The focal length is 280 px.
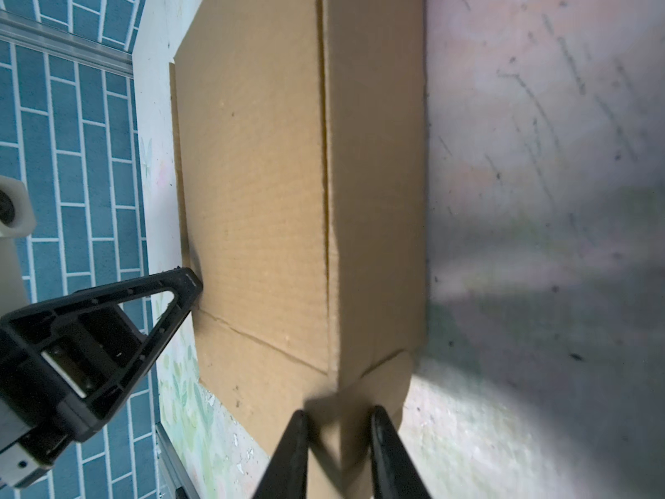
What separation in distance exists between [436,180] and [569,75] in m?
0.04

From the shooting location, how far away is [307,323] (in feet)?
0.30

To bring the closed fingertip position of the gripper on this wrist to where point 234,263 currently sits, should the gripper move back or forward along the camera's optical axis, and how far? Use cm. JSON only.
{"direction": "forward", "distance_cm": 4.2}

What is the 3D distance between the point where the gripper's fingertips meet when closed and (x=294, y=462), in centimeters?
2.6

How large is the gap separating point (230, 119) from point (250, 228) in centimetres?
4.9

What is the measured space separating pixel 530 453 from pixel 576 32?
11.9cm

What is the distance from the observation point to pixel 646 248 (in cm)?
7.0

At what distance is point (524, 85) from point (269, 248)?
0.10 metres

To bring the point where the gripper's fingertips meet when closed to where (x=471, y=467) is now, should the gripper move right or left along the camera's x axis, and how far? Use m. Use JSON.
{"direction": "right", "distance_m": 0.053}

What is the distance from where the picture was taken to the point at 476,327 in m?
0.10

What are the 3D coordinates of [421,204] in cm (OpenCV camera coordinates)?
(3.5, -1.6, 11.1)

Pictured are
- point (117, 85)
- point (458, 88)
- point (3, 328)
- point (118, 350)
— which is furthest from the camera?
point (117, 85)

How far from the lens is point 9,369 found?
128 mm

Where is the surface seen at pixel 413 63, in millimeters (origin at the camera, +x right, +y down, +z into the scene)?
(30, -65, 107)

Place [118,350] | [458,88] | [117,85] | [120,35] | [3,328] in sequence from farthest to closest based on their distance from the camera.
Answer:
[117,85], [120,35], [118,350], [3,328], [458,88]

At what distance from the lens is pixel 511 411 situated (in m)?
0.09

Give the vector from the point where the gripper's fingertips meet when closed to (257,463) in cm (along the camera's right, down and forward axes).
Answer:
(-6.7, 12.3, 15.0)

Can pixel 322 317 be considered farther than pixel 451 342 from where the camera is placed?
No

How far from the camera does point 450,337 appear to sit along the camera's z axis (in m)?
0.11

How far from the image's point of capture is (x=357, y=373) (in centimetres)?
8.7

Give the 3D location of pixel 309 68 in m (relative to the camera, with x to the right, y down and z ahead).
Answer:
(-0.007, -0.049, 0.084)

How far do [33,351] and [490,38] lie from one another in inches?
8.76

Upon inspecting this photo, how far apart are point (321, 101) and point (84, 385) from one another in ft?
0.56

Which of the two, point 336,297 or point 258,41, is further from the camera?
point 258,41

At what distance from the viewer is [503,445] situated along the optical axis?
9.5 cm

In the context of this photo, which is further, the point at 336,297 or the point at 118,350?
the point at 118,350

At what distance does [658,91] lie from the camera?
2.71 inches
